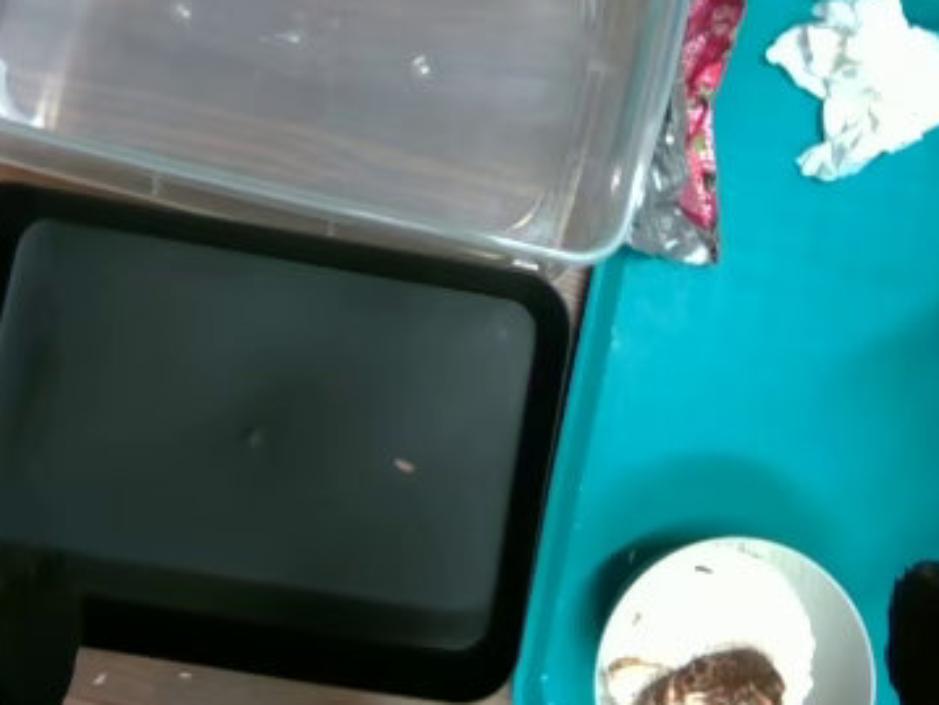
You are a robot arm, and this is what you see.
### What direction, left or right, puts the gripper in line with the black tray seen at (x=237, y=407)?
Left

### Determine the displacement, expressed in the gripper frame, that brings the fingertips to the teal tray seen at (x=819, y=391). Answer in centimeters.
Right 16.3 cm, down 15.5 cm, forward 28.3 cm

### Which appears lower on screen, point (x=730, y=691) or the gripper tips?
Point (x=730, y=691)

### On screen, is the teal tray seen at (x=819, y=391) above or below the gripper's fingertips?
Above

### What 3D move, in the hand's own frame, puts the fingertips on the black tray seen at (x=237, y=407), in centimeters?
Left 11.6 cm, down 15.0 cm, forward 26.2 cm

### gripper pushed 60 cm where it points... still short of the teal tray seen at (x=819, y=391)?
Nope

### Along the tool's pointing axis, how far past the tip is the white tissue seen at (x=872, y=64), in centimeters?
~33.9 cm

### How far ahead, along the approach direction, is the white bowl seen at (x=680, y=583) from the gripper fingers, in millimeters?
~223 mm

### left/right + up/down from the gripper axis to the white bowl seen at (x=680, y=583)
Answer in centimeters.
Right 8.9 cm, down 22.1 cm

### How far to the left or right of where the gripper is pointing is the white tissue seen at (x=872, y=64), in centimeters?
Right 18.2 cm

